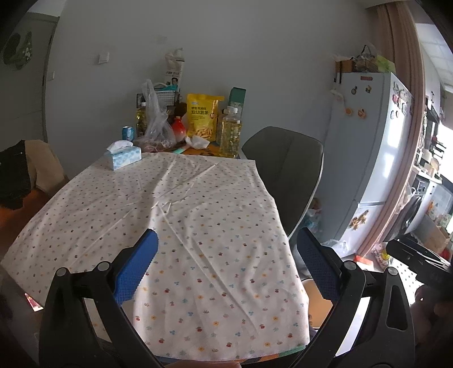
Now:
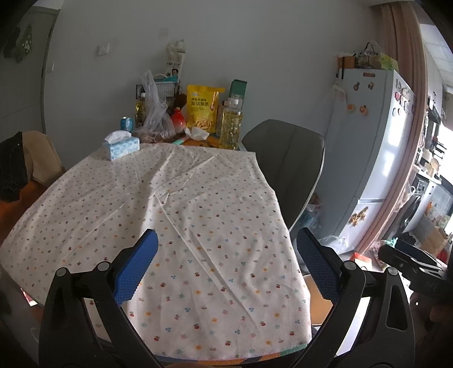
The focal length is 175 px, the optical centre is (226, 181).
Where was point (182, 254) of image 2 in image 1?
[185, 262]
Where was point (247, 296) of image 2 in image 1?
[247, 300]
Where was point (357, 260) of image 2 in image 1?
[358, 262]
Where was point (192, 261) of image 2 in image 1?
[194, 268]
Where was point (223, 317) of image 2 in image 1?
[224, 320]
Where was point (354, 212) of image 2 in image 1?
[355, 216]
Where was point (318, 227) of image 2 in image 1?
[318, 231]
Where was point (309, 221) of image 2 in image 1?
[309, 226]
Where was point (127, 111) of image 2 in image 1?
[126, 118]
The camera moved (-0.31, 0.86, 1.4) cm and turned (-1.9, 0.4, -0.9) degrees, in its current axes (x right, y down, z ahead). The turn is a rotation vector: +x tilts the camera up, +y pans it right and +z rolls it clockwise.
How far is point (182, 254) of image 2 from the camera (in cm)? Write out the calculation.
In image 1: (185, 262)
Lens distortion: too large to triangulate
Estimated depth ≈ 27.1 cm
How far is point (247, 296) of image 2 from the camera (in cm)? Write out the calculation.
In image 1: (247, 300)
Lens distortion: too large to triangulate
Estimated depth ≈ 21.7 cm
